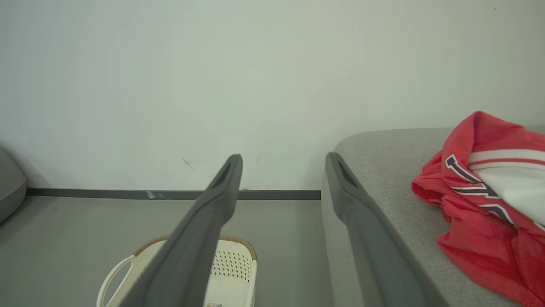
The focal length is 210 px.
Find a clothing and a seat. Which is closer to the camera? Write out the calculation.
Clothing: pixel (489, 200), depth ≈ 18.2 cm
Seat: pixel (382, 170), depth ≈ 34.6 cm
Depths: 18.2 < 34.6
Closer to the camera: clothing
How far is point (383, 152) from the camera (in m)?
0.385
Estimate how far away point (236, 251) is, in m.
0.501
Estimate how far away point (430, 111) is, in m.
0.543
